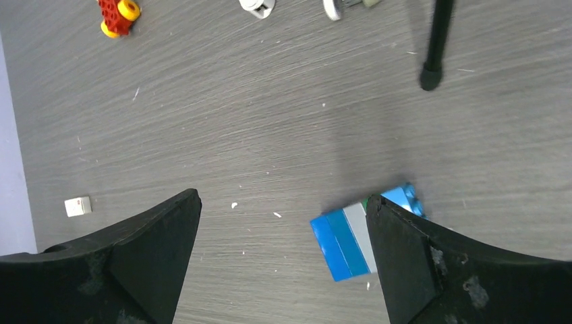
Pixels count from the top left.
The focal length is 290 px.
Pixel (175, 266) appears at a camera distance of 5 in.
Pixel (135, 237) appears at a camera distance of 3 in.
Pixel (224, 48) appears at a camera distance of 14 in.
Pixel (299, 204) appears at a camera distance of 13 in.
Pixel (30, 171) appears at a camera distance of 25 in.
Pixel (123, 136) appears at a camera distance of 19 in.
